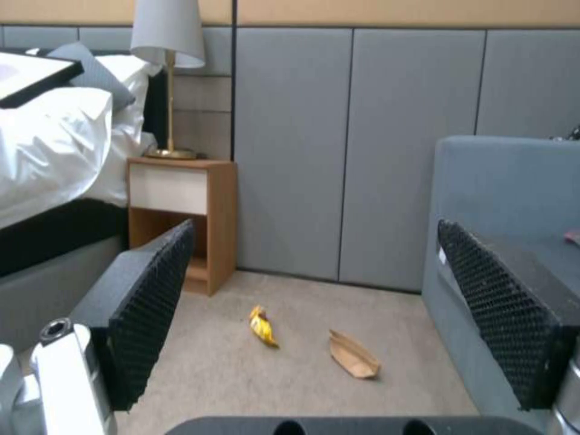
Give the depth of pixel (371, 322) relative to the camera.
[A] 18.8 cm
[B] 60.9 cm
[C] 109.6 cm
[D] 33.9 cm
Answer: [C] 109.6 cm
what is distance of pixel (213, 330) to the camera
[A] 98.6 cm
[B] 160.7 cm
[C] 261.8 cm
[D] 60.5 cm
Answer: [A] 98.6 cm
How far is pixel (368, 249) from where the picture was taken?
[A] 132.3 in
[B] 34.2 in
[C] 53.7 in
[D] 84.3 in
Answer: [C] 53.7 in
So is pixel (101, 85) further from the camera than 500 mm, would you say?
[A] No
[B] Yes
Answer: [B] Yes
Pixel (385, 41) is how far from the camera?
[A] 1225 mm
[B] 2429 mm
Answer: [A] 1225 mm
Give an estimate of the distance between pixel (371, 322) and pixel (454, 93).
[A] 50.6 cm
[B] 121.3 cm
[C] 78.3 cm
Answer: [C] 78.3 cm
